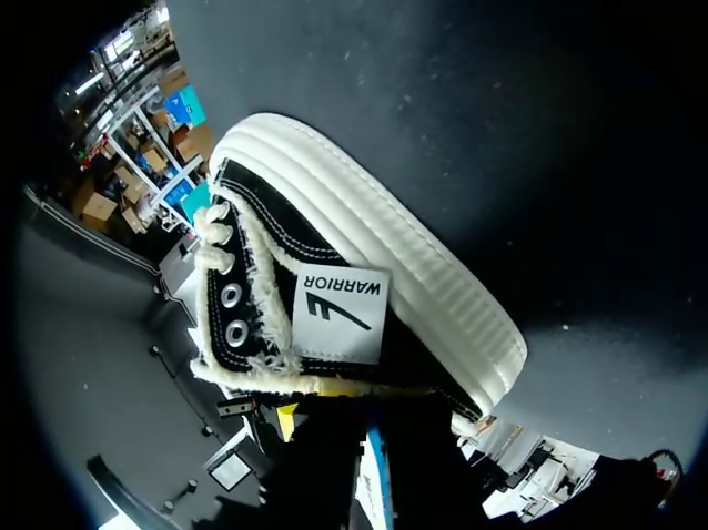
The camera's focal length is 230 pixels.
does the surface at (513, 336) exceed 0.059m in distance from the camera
yes

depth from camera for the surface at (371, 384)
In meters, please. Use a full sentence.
The surface at (371, 384) lies at roughly 0.08m from the camera.

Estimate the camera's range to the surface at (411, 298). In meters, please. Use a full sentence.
The surface at (411, 298) has a depth from the camera of 0.08m.

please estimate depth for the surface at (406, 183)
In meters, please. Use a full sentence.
The camera is separated from the surface at (406, 183) by 0.08m.

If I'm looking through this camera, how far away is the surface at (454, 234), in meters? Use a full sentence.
The image puts the surface at (454, 234) at a depth of 0.08m.

